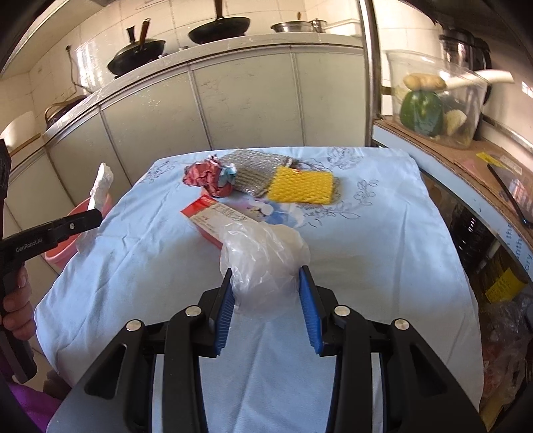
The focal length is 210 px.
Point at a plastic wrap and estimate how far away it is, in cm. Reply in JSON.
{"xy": [265, 256], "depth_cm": 10.8}
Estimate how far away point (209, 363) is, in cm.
12.2
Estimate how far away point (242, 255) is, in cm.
10.9
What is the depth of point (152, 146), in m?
0.688
